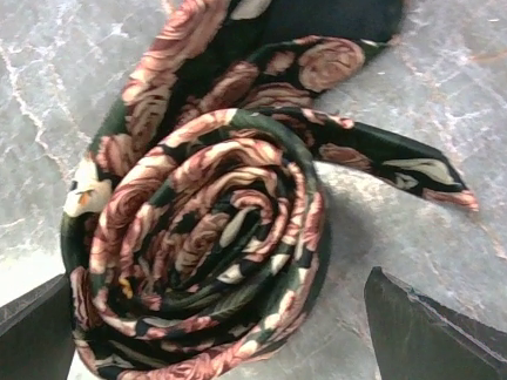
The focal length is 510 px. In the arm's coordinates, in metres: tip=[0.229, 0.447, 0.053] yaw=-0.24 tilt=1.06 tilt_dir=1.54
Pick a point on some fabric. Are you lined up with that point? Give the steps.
Fabric: pixel (197, 225)
Where the gripper would land, going straight down: (222, 283)
Offset right in the image ≈ -0.005 m
Offset up in the image ≈ 0.016 m
Image right, in the arm's axes = (cos(yaw), sin(yaw)) = (cos(-0.24), sin(-0.24)) = (0.971, -0.238)
Image up, in the arm's axes = (-sin(yaw), cos(yaw)) = (0.238, 0.971)
Move = offset right × image right + offset up × image up = -0.005 × (0.971, -0.238) + 0.016 × (0.238, 0.971) = (-0.001, 0.017) m
Target = tip + move = (0.229, 0.447) + (-0.001, 0.017) = (0.228, 0.464) m
Length of the move = √((-0.001)² + 0.017²) = 0.017 m
Lined up (within 0.02 m)? 0.017 < 0.02, so yes
